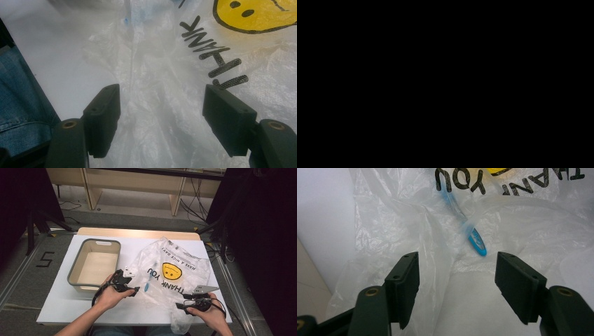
From where the picture was taken, the bag @ <168, 87> is about 0.164 m away.
The spot at pixel <150, 105> sits 0.158 m from the camera.
Between the spot at pixel <99, 29> and the spot at pixel <275, 52>, the more distant from the lens is the spot at pixel <99, 29>.
From the lens, the spot at pixel <93, 25> is about 0.241 m away.
The depth of the spot at pixel <260, 64> minus the depth of the spot at pixel <183, 140> comes out to 0.024 m.
The vector from the bag @ <168, 87> to the spot at pixel <260, 64> has a length of 0.100 m.
